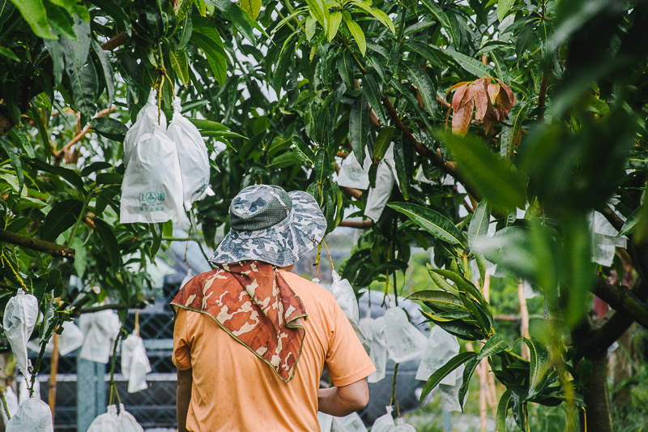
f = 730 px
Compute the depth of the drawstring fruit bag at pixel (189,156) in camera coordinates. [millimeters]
That's 1939mm.
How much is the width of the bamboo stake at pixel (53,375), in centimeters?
That'd be about 2.7cm.
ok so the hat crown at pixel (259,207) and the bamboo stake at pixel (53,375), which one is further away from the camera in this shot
The bamboo stake, it's more distant.
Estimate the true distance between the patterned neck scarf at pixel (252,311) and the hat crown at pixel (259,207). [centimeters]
29.2cm
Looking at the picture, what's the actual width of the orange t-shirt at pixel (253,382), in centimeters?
Best guess: 47.4cm.
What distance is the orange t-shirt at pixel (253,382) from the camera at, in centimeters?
That's 195.0cm.
